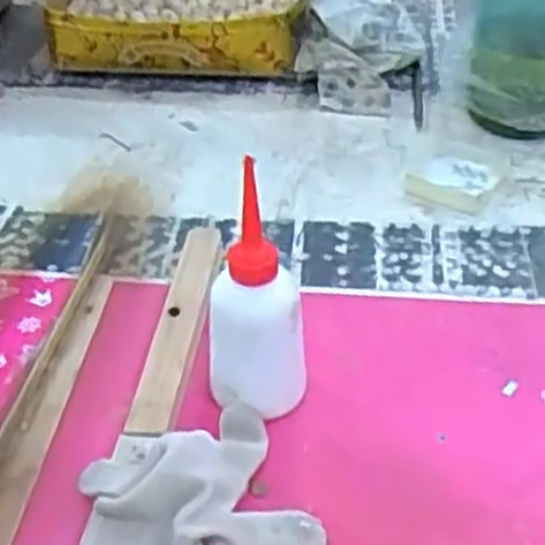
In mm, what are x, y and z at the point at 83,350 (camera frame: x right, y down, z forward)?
(-136, 56, 631)

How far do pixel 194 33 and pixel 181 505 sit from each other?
0.55 metres

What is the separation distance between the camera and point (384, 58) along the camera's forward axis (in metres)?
0.91

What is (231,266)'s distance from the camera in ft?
1.69

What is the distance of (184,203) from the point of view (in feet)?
2.46

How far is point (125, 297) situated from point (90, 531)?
0.23 m

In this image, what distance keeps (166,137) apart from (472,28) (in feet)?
1.02

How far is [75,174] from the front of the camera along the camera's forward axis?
0.79 m

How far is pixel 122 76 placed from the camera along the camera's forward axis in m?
0.93

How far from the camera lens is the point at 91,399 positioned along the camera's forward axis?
583 millimetres

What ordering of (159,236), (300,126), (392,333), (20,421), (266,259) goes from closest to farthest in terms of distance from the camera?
(266,259), (20,421), (392,333), (159,236), (300,126)

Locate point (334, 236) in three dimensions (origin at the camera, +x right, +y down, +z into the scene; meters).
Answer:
(0.051, -0.029, 0.714)

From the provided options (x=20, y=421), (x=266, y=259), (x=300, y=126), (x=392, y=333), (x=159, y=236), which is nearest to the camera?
(x=266, y=259)

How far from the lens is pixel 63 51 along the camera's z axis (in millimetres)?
929

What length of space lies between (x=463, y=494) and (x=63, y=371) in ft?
0.94

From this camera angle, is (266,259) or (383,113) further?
(383,113)

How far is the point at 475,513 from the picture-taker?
510mm

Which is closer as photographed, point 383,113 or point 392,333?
point 392,333

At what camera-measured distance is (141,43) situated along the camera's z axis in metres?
0.90

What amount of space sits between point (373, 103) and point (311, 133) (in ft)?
0.26

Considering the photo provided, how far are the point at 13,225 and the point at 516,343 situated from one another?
16.43 inches

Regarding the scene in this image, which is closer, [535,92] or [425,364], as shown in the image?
[425,364]

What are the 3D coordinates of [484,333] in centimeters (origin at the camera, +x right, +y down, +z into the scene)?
(15.1, 4.3, 62.0)
